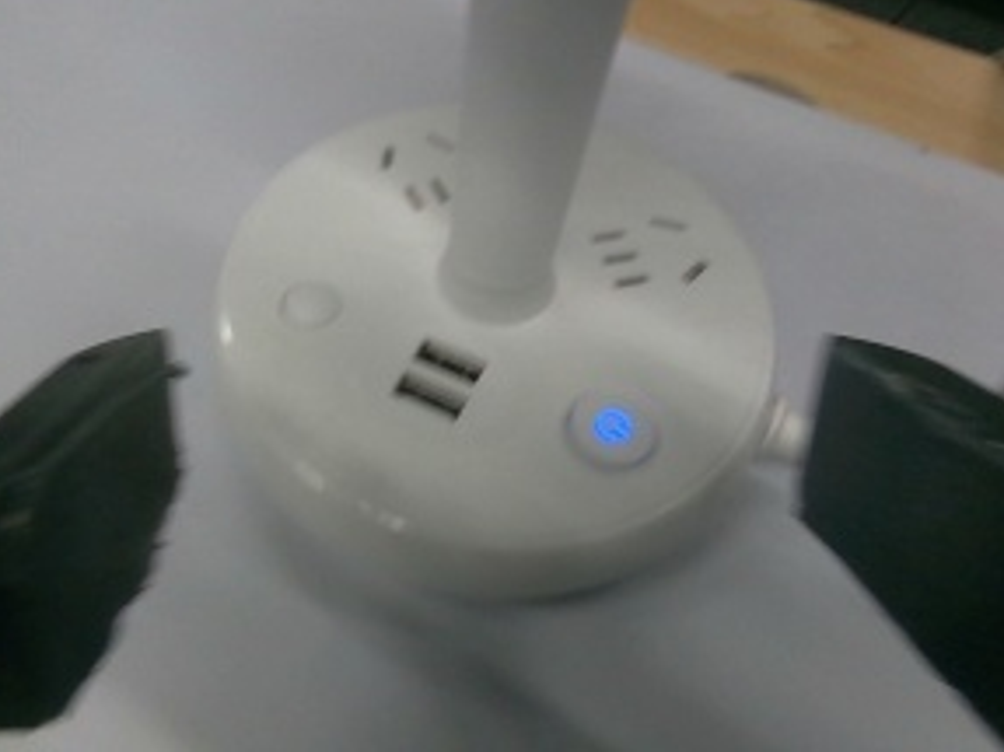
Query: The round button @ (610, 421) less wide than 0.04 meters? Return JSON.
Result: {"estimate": true}
